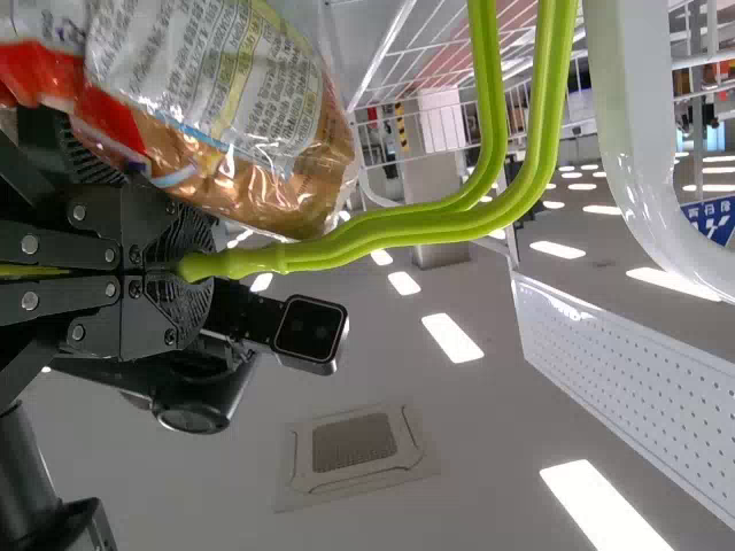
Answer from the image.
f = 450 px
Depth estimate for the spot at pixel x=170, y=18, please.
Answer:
123 millimeters.
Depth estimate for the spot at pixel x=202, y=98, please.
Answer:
129 millimeters.
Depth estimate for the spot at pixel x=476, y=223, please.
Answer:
148 millimeters.
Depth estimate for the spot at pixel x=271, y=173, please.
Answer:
149 millimeters.
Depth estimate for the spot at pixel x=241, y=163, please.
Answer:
143 millimeters.
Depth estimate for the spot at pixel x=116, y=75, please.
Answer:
121 millimeters.
